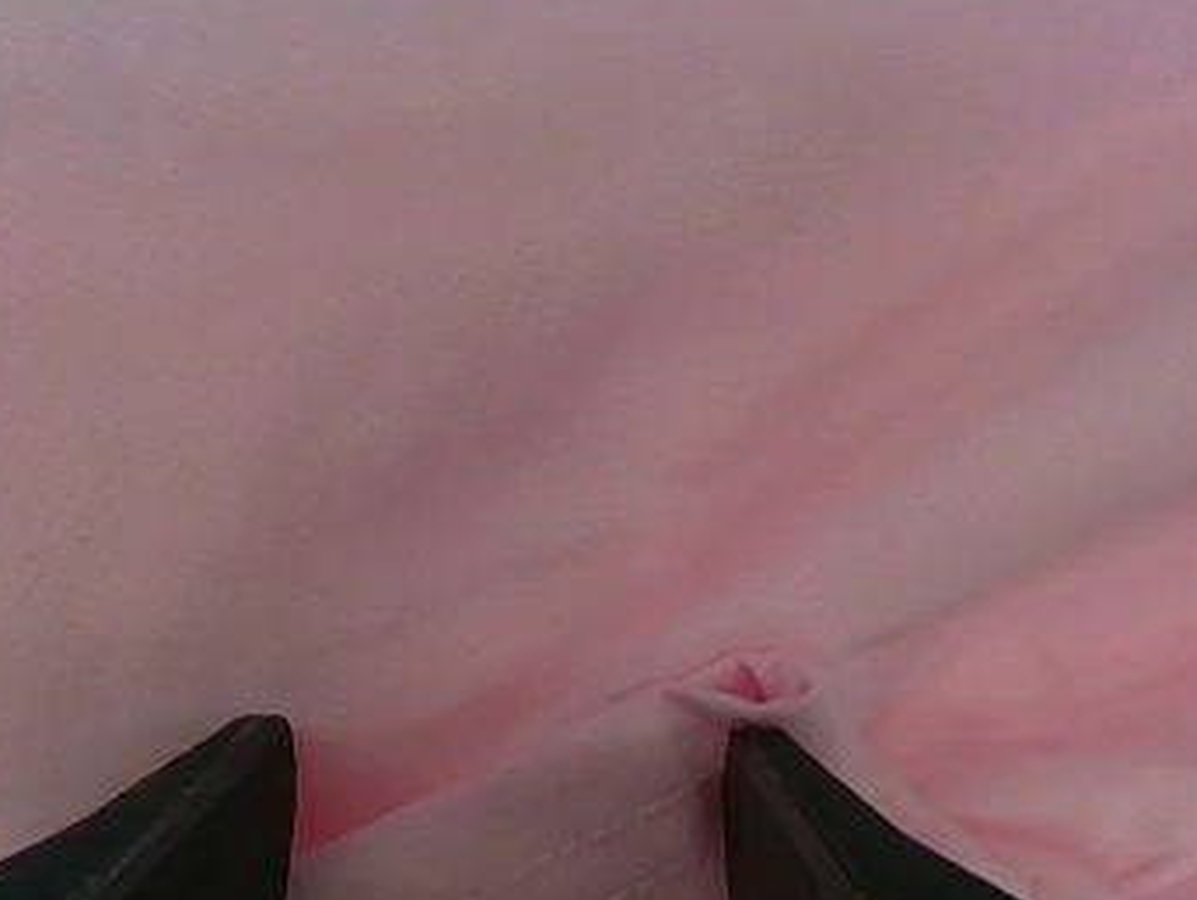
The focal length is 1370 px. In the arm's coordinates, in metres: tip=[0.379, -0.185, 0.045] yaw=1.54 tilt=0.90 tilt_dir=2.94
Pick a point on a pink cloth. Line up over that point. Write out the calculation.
Pink cloth: at (1125, 404)
Spot straight below the gripper: (506, 755)
Error right in the image ≈ 0.070 m
Error up in the image ≈ 0.039 m
Image right, in the arm's axes = (cos(yaw), sin(yaw)) = (cos(1.54), sin(1.54)) = (0.031, 1.000)
Image up, in the arm's axes = (-sin(yaw), cos(yaw)) = (-1.000, 0.031)
Move = error right × image right + error up × image up = 0.070 × (0.031, 1.000) + 0.039 × (-1.000, 0.031) = (-0.037, 0.071) m
Target = tip + move = (0.379, -0.185) + (-0.037, 0.071) = (0.342, -0.114) m
Distance to move = √((-0.037)² + 0.071²) = 0.080 m
Lined up before the move (within 0.02 m)? 0.080 ≥ 0.02, so no
